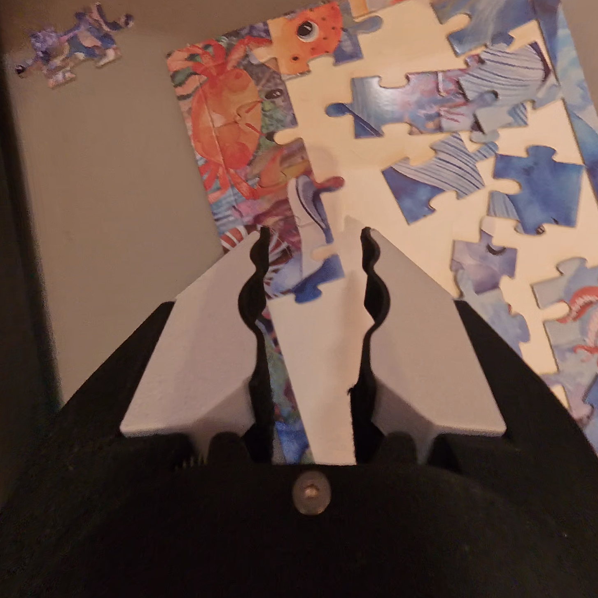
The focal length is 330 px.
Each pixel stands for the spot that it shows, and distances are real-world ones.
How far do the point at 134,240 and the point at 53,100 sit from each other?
9.7 cm

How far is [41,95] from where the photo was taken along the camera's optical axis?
192 mm

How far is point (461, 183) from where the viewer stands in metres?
0.173

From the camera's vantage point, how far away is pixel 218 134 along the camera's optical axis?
0.603 ft

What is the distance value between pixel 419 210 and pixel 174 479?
0.167 meters

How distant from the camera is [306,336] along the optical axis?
19.1 centimetres

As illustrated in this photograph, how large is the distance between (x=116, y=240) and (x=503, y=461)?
20.7 cm

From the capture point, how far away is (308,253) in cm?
18.5

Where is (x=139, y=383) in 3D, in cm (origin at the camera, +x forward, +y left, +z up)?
(7.3, 3.3, -1.7)

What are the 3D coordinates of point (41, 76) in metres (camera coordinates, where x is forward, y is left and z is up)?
(0.191, 0.152, 0.133)

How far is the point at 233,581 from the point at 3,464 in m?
0.215

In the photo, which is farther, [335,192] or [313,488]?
[335,192]

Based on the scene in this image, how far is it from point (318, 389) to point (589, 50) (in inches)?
9.36

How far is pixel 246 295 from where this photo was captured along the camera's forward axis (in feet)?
0.323

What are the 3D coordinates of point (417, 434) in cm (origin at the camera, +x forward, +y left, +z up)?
(6.7, -2.3, -2.6)

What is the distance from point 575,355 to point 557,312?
0.080ft

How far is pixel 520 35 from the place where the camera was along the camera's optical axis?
160mm

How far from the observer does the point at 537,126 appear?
0.541ft

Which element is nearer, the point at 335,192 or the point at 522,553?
the point at 522,553

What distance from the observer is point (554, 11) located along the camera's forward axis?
157 millimetres
